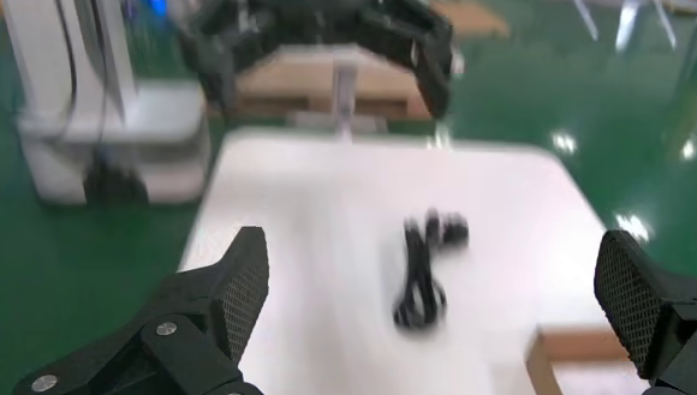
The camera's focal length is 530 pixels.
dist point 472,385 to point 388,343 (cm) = 10.1
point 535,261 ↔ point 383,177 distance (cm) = 28.6
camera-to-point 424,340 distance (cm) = 56.4
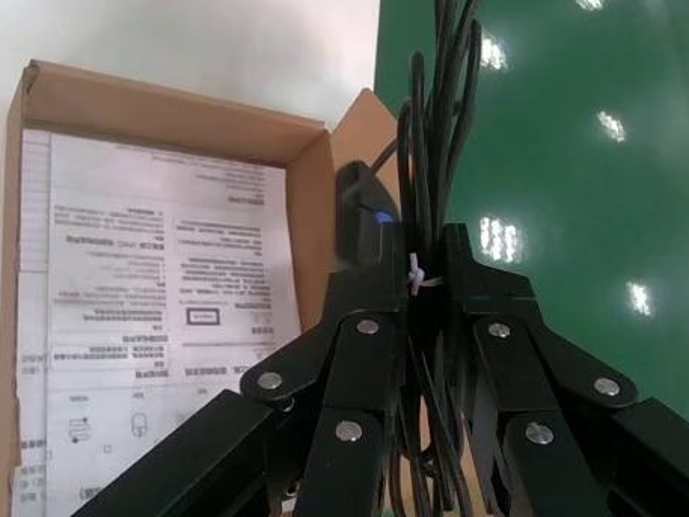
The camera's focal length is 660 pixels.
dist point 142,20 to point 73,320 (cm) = 19.3
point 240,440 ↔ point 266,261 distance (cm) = 31.0
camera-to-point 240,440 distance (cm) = 9.0
